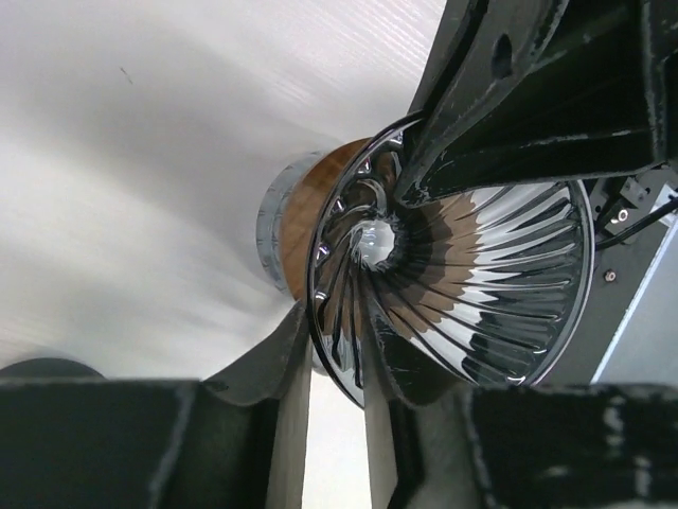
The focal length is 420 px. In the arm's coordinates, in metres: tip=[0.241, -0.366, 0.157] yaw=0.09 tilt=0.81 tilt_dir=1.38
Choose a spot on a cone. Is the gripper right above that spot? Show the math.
Cone: at (466, 276)
Where the gripper would land: (281, 260)
Gap right in the picture ≈ 0.068 m
Gap up in the picture ≈ 0.004 m
Picture right, in the arm's axes = (cos(yaw), sin(yaw)) = (cos(0.09), sin(0.09)) = (0.996, 0.090)
Picture up, in the arm's axes = (-sin(yaw), cos(yaw)) = (-0.090, 0.996)
Move = gap right × picture right + gap up × picture up = 0.068 × (0.996, 0.090) + 0.004 × (-0.090, 0.996) = (0.067, 0.010) m
New position = tip + move = (0.241, -0.366) + (0.067, 0.010) = (0.308, -0.356) m
Length of the move = √(0.067² + 0.010²) = 0.068 m
Lined up (within 0.02 m)? 0.068 ≥ 0.02, so no
